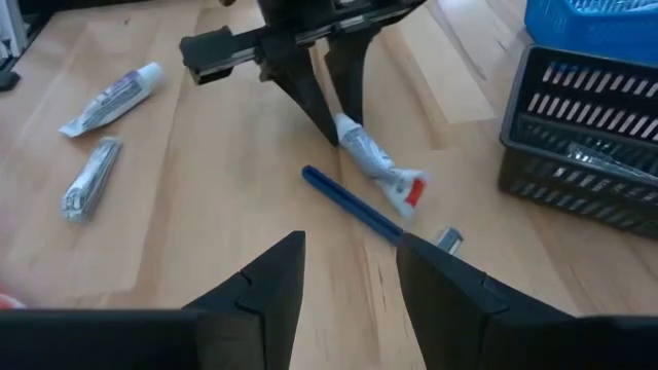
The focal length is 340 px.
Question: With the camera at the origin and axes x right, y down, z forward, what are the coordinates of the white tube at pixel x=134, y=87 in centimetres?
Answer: -17.2, -8.9, 29.8

